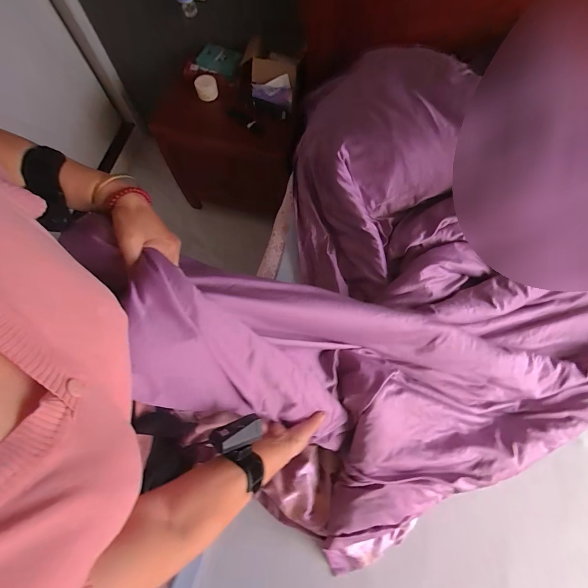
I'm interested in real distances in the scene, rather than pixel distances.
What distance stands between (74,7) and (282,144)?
3.253ft

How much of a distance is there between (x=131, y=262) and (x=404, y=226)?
2.284 feet

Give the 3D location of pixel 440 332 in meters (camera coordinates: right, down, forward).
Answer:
(0.301, 0.080, 0.632)

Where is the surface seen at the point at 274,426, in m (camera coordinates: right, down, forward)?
(-0.033, 0.225, 0.520)

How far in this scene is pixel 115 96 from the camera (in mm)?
1448

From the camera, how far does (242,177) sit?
121.4 centimetres

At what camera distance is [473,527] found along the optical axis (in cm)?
80.0

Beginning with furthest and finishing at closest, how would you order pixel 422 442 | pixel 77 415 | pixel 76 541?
pixel 422 442, pixel 77 415, pixel 76 541

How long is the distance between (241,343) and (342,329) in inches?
8.74

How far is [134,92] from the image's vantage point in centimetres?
141.5

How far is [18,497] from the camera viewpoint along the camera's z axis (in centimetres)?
16.2

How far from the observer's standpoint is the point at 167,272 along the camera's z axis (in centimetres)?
35.2

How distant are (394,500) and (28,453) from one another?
0.642m

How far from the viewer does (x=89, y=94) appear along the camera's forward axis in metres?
1.441

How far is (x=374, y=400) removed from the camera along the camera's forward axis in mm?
590

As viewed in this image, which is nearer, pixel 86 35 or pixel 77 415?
pixel 77 415

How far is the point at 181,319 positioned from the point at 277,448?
258 millimetres

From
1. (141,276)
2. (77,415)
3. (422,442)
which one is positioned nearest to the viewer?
(77,415)

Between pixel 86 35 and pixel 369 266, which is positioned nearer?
pixel 369 266

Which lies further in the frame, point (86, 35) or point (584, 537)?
point (86, 35)

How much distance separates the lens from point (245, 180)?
122.3 centimetres

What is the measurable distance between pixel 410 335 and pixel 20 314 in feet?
1.916

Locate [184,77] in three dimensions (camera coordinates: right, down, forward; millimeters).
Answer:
(-448, -886, 1256)
